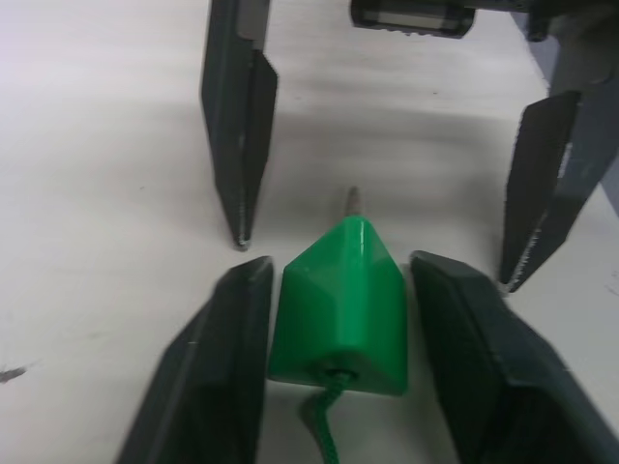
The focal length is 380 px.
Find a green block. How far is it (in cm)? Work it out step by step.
Pixel: (342, 297)
Endpoints: (338, 370), (357, 217)
Span in the image = sqrt((357 - 338)**2 + (370 - 217)**2) = 154 px
Real span ~ 3.3 cm
Distance = focal length * real span / span in the image = 380 * 3.3 / 154 = 8.1 cm
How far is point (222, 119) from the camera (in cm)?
9.0
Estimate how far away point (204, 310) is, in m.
0.071
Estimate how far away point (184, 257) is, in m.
0.100
